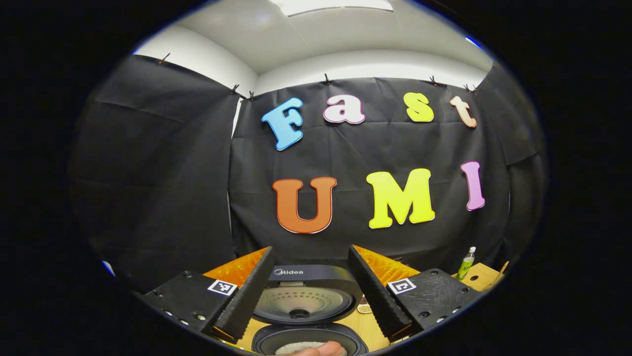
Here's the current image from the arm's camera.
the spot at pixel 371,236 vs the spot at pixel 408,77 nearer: The spot at pixel 371,236.
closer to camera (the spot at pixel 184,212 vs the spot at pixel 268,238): The spot at pixel 184,212.
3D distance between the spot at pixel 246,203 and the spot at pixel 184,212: 347 millimeters.
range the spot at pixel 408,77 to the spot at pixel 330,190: 1094 millimeters.
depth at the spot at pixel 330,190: 735 millimeters.
